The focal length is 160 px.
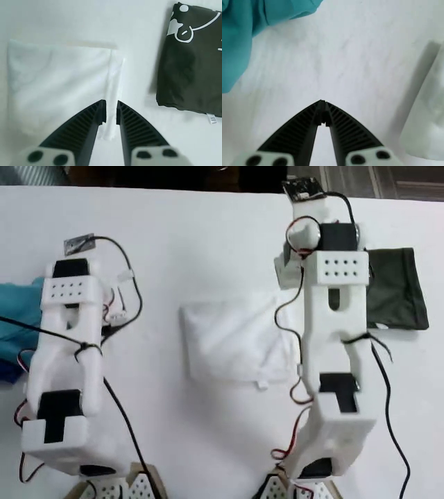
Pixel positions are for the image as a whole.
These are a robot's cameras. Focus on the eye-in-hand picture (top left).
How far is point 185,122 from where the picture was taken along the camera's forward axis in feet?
0.831

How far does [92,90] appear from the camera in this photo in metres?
0.242

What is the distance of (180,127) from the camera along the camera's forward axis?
0.836ft

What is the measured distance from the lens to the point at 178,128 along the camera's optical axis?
0.836 ft

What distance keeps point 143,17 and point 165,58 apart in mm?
68

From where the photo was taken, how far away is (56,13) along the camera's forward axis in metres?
0.223

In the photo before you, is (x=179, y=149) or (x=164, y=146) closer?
(x=164, y=146)

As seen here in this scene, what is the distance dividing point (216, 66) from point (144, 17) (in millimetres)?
122

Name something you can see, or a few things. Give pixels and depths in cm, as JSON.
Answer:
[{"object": "white shirt", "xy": [59, 79], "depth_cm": 23.9}]

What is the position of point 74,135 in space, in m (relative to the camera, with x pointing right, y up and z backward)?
(-0.023, -0.030, -0.091)

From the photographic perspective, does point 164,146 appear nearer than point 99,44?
Yes

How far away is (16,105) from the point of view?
0.802ft

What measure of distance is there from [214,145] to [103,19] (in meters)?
0.271

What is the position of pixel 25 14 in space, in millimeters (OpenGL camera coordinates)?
(-126, 98, -223)

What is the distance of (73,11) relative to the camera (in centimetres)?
22.4

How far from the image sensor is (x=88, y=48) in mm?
232

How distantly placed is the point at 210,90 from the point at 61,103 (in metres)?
0.219

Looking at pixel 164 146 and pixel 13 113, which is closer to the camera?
pixel 164 146
